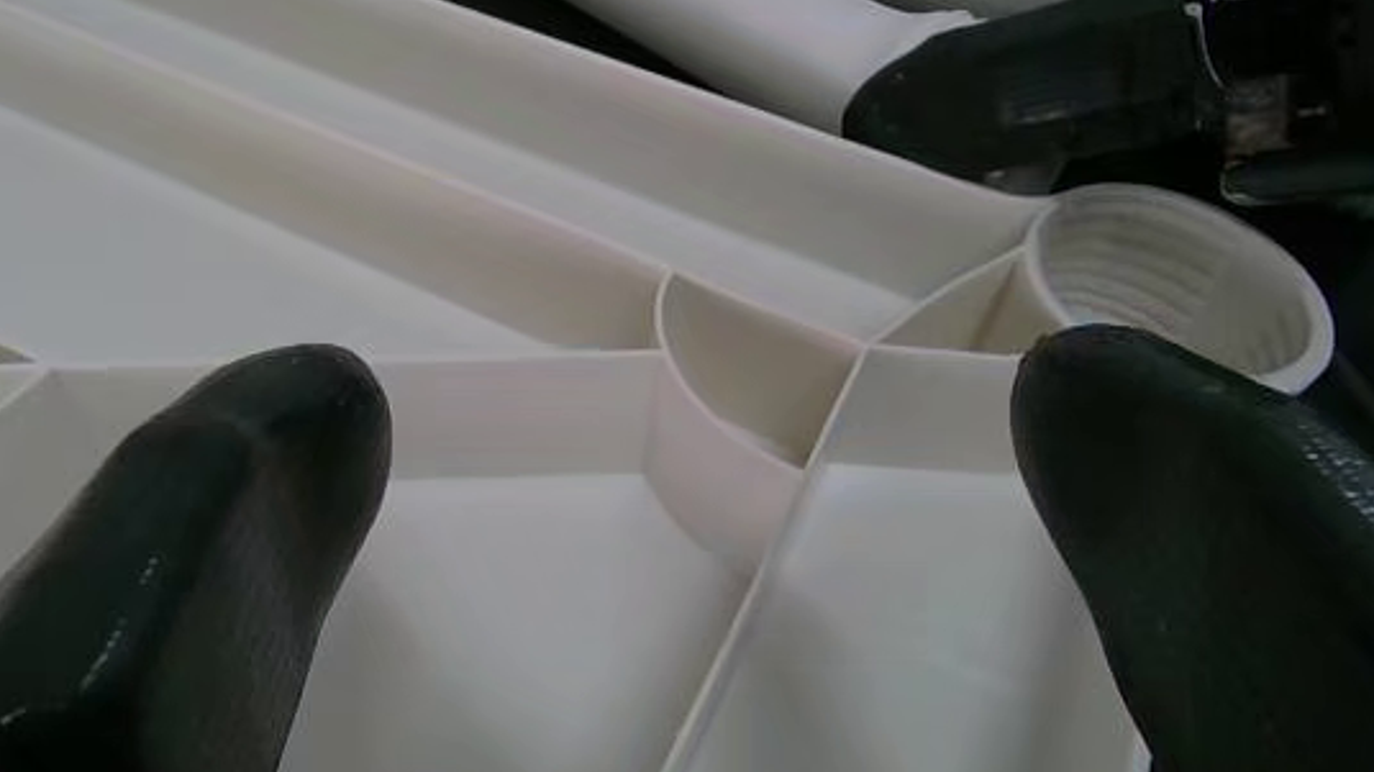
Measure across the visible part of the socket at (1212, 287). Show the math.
Real span ≈ 5.6 cm
Edge pixels: (1018, 262), (1323, 302)
Apparent span = √((1323 - 1018)² + (302 - 262)²) = 308 px
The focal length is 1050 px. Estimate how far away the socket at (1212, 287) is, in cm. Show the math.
Distance = focal length × real span / apparent span = 1050 × 5.6 / 308 = 19.1 cm
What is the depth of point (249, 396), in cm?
8.0
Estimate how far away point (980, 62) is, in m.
0.20
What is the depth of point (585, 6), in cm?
29.6
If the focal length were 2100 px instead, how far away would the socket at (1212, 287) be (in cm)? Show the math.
Distance = focal length × real span / apparent span = 2100 × 5.6 / 308 = 38.2 cm
